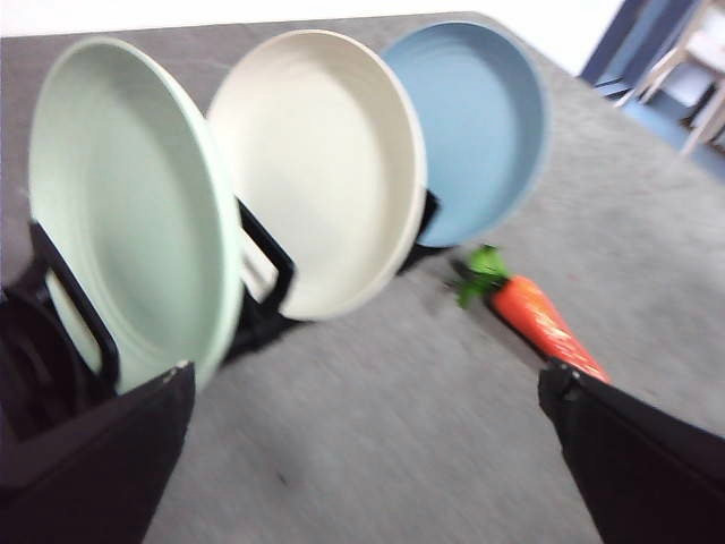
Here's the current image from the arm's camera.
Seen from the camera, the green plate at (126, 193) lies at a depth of 13 in.
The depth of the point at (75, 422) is 4 in.
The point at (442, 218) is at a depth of 19 in.
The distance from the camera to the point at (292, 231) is 16 in.
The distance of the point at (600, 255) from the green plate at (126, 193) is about 20 in.
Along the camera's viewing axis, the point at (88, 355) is 13 in out.
